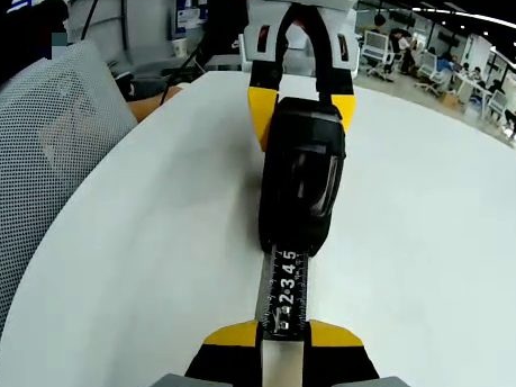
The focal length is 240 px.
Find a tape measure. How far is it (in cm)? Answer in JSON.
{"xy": [284, 314], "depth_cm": 11.8}
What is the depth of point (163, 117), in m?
0.298
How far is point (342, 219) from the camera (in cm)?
19.5
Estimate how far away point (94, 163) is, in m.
0.226
